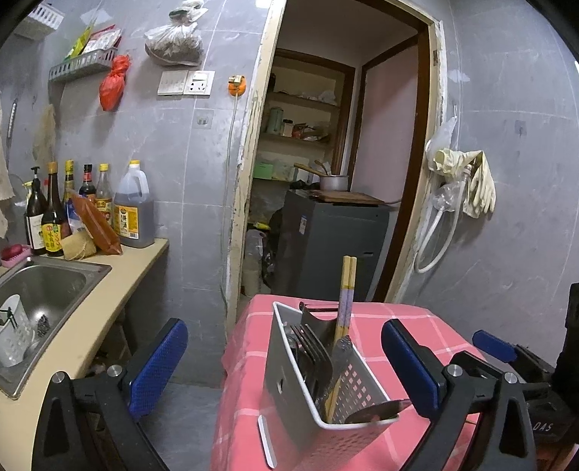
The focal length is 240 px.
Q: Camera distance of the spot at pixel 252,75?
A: The camera is 597 millimeters from the spot at pixel 252,75.
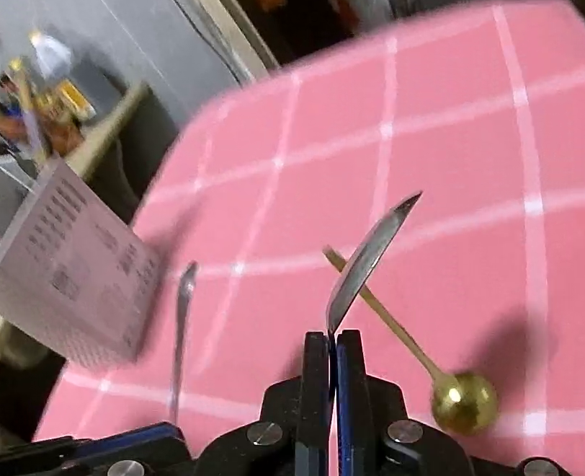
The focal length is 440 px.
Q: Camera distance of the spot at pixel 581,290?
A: The camera is 148 millimeters from the spot at pixel 581,290.
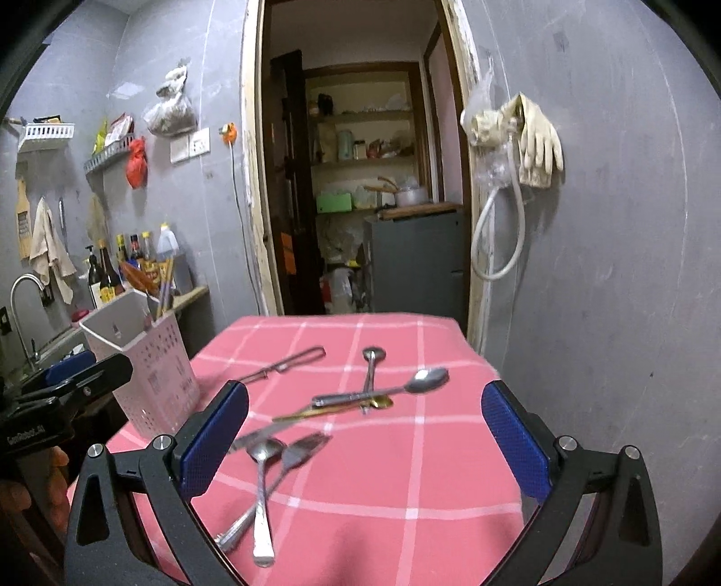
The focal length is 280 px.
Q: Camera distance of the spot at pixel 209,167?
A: The camera is 728 millimeters from the spot at pixel 209,167.
